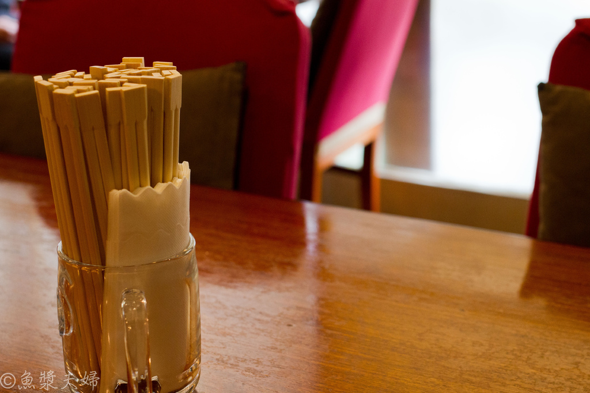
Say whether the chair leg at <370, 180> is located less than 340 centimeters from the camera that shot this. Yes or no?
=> Yes.
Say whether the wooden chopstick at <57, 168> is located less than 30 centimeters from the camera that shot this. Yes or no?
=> No.
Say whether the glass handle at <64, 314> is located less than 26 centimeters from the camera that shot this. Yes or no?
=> No.
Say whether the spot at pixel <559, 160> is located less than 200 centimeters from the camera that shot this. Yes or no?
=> Yes.
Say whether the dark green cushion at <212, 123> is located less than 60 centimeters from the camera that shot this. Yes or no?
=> No.
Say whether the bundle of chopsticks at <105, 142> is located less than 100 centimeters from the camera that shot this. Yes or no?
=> Yes.
